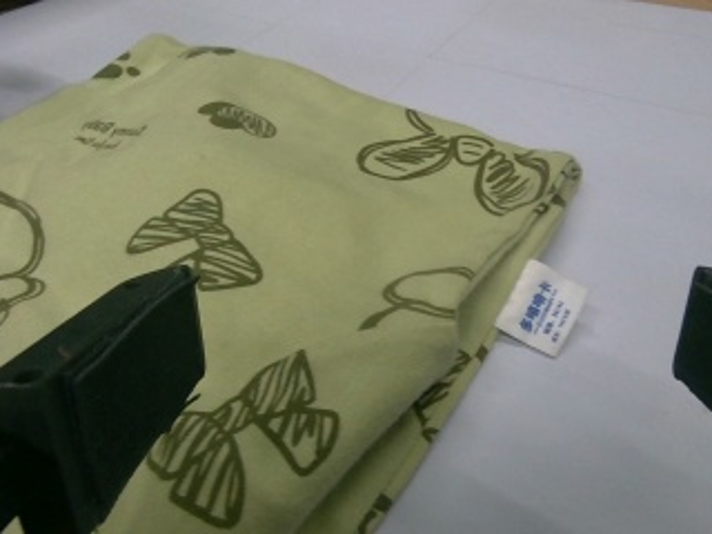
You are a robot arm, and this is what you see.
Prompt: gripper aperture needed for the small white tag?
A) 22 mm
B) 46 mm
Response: A) 22 mm

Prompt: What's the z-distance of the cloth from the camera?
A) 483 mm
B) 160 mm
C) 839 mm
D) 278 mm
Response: B) 160 mm

